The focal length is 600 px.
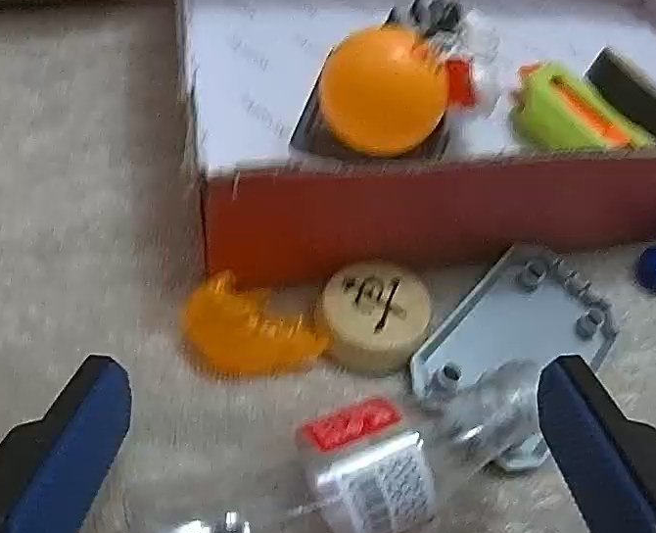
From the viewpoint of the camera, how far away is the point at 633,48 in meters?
0.28

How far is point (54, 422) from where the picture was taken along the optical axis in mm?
89

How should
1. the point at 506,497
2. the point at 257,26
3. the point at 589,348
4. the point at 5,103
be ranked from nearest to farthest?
the point at 506,497 < the point at 589,348 < the point at 5,103 < the point at 257,26

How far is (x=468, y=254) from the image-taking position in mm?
177

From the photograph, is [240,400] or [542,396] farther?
[240,400]

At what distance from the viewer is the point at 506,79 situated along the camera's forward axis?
23.9 centimetres

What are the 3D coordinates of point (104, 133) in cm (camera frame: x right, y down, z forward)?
(-7.8, -4.5, 19.6)

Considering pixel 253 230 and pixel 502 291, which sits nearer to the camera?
pixel 253 230

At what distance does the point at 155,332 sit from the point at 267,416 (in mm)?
37

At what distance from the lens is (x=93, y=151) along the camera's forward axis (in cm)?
19.0

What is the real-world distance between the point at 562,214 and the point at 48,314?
150 millimetres

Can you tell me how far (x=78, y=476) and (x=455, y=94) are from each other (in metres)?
0.16

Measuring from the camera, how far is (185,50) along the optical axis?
0.484 ft

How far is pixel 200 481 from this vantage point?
133mm

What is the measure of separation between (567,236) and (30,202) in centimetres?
17.1

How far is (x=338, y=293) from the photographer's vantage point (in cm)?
15.9

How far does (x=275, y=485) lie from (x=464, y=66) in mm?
139

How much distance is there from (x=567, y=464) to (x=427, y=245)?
0.08m

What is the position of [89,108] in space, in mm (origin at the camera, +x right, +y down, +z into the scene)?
(-88, -56, 202)

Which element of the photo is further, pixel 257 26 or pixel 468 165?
pixel 257 26

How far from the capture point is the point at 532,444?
0.14 meters

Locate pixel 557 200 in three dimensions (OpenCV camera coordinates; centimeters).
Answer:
(6.6, -1.8, 16.3)

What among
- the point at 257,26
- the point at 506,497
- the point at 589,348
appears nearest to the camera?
the point at 506,497
